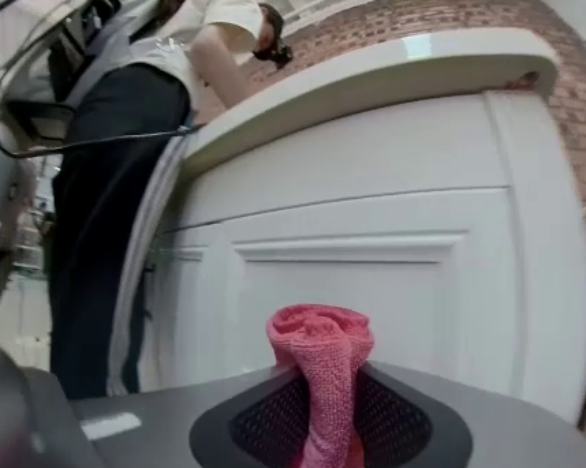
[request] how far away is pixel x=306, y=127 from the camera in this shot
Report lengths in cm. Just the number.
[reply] 22.1
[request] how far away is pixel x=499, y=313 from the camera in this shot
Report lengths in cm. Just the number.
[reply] 7.9
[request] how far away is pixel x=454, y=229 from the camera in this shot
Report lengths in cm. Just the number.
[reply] 11.1
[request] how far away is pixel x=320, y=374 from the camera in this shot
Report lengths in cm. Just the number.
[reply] 7.5
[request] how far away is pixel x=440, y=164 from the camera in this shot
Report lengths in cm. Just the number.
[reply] 12.6
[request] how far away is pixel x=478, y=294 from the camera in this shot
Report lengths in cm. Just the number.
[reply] 9.1
